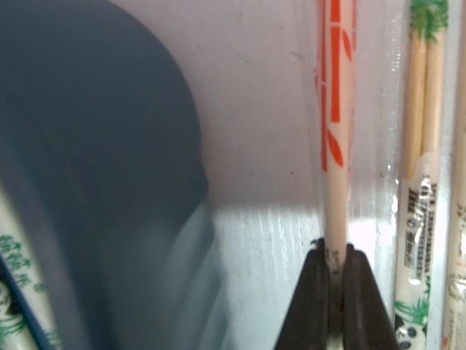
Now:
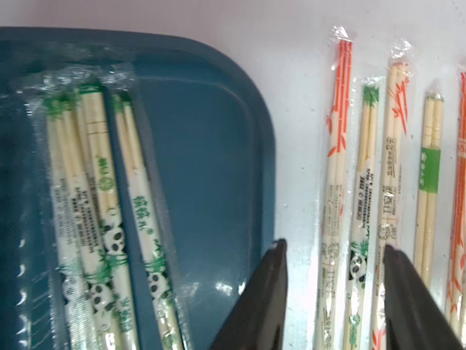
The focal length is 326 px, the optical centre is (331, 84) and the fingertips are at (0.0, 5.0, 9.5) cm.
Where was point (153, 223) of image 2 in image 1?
[39, 278]
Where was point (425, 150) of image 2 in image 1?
out of view
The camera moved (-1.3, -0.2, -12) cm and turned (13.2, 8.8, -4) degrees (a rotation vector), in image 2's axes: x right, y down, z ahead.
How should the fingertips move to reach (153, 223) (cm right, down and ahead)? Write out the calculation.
In image 1: (39, 278)
Lens distortion: small
Without the rotation = (39, 278) rotated by (-13.2, -8.8, 4) degrees = (-172, 423)
Disparity in x = -172 - 153 = -325 px
Pixels from centre = -172 - 331 = -503 px
Depth = (focal length × move right - pixels from centre × move ahead) / disparity = (326 × (-1.3) - (-503) × (-12)) / (-325) = (-423.8 - 6036) / (-325) = -6459.8 / (-325) = 19.9 cm
Right of the camera ≈ -10.9 cm
Down from the camera ≈ 7.9 cm
From the fingertips = (right, down, depth) - fingertips = (-10.9, 7.9, 19.9) - (0.0, 5.0, 9.5) = (-10.9, 2.9, 10.4) cm
Between the fingers? no
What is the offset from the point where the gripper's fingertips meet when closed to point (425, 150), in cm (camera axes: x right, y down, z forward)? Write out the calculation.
In image 1: out of view, so can't triangulate
Depth by eye ≈ 21.6 cm
Right of the camera ≈ 6.3 cm
Down from the camera ≈ 4.1 cm
From the fingertips = (right, down, depth) - fingertips = (6.3, 4.1, 21.6) - (0.0, 5.0, 9.5) = (6.3, -0.9, 12.1) cm
Between the fingers? no
